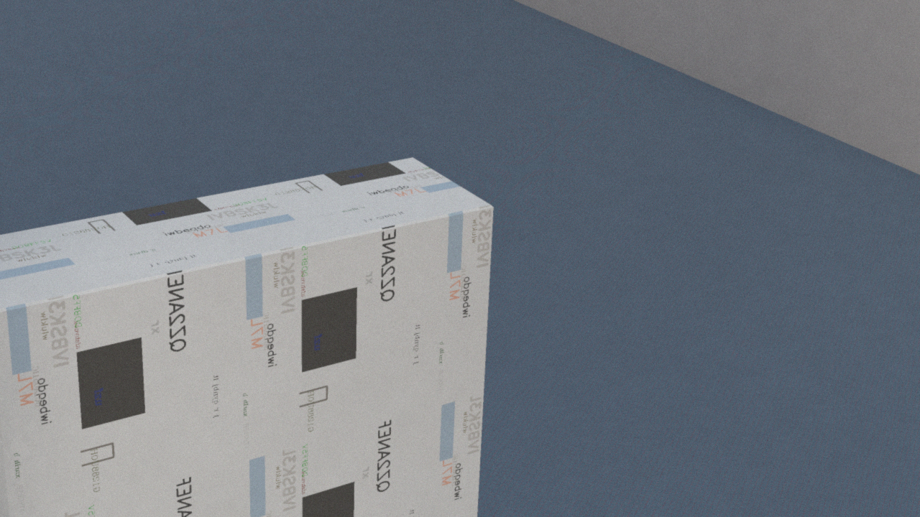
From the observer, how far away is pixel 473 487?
63.7 centimetres

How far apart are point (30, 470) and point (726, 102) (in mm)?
3763

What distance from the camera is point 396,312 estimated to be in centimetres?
58.1

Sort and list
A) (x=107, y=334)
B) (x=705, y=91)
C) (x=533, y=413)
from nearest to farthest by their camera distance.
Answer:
1. (x=107, y=334)
2. (x=533, y=413)
3. (x=705, y=91)

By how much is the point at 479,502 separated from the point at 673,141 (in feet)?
5.630

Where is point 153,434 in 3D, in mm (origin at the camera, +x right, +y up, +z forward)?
(-107, -62, 541)

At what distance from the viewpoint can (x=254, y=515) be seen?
579 mm

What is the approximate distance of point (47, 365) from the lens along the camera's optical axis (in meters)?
0.508

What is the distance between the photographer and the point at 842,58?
3848mm

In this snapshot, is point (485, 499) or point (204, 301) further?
point (485, 499)

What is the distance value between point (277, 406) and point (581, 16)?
167.81 inches

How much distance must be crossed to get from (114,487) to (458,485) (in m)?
0.152

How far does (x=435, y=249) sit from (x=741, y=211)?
115.73 inches

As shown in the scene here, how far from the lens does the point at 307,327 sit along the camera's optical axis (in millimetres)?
560

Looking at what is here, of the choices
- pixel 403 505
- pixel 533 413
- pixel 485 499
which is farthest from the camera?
pixel 533 413

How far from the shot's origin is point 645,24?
4.479m

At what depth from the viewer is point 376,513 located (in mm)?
613

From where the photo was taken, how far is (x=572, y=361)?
2769mm

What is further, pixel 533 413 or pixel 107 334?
pixel 533 413

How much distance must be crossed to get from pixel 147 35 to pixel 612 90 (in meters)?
1.365

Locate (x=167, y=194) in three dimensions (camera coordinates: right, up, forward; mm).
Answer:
(-642, 140, 3404)

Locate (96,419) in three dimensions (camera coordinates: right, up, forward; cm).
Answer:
(-12.3, -5.5, 52.6)
